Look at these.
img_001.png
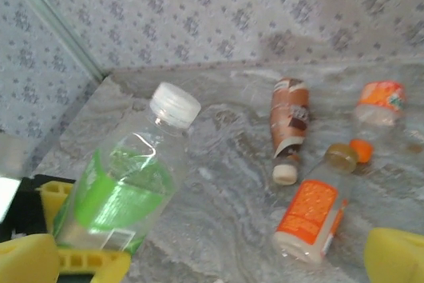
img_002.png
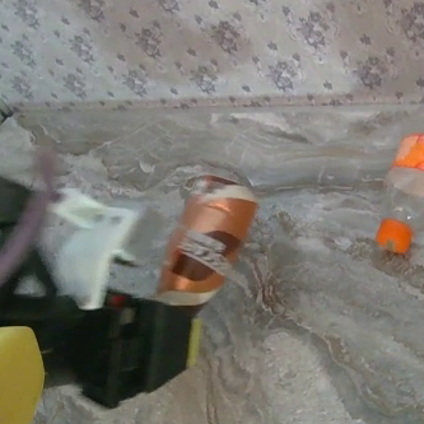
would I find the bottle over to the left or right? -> right
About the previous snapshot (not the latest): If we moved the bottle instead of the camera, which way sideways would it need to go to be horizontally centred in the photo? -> right
